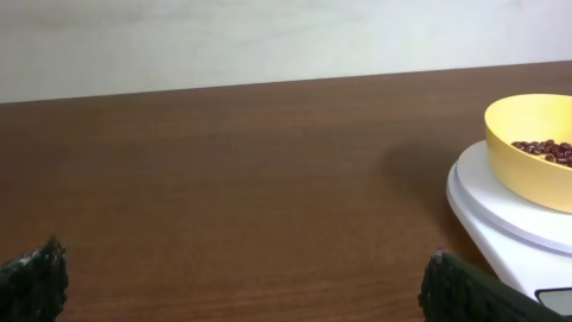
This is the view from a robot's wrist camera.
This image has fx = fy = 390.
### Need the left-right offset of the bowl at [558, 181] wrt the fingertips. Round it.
right 21 centimetres

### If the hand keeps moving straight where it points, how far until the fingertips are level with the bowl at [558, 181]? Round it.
~15 centimetres

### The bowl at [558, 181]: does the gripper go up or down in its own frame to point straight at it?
down

